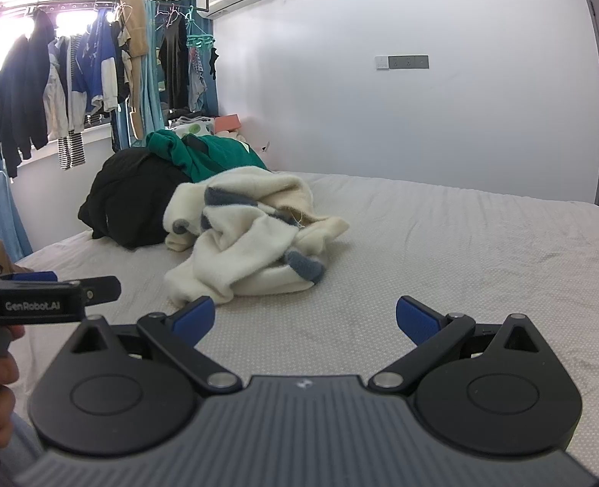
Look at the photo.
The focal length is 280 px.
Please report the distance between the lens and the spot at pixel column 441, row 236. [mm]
471 mm.
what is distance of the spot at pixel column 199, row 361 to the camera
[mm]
64 mm.
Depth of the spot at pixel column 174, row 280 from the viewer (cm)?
37.0 cm.
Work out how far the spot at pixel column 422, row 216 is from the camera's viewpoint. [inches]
22.3 in.
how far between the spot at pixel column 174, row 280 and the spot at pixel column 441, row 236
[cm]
45.3 cm.
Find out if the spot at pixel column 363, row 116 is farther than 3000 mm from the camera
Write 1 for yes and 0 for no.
0
